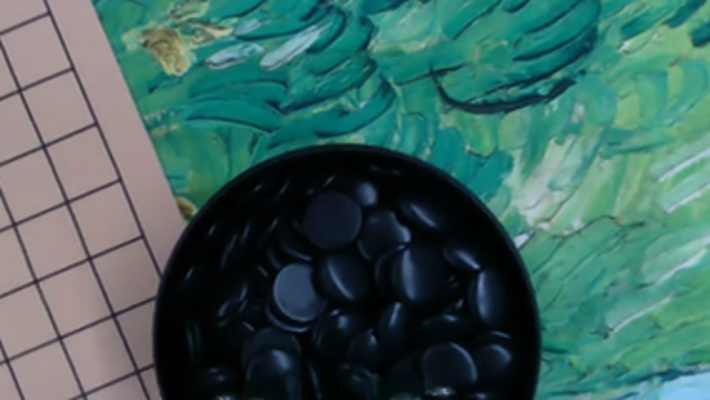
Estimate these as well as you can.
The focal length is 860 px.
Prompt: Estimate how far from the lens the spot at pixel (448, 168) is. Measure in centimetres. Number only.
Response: 33.0

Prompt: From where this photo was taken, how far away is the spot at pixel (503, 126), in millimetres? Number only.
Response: 330

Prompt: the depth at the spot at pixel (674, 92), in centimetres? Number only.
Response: 32.7

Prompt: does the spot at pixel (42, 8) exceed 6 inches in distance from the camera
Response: Yes.

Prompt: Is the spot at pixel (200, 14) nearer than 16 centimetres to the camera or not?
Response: No.

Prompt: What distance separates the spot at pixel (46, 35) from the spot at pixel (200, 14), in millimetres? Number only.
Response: 62

